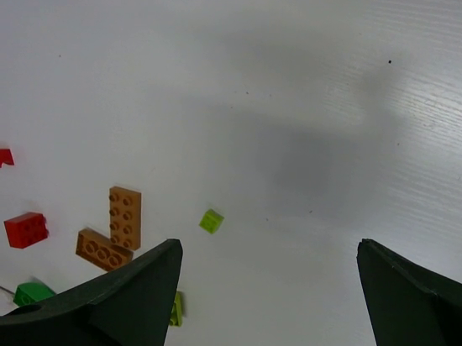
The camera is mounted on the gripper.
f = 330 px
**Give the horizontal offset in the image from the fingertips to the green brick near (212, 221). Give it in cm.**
Left: 5.5 cm.

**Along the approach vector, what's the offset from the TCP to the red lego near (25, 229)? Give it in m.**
0.133 m.

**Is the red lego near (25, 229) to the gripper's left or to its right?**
Left.

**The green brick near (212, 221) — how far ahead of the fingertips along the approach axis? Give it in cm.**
10.6 cm.

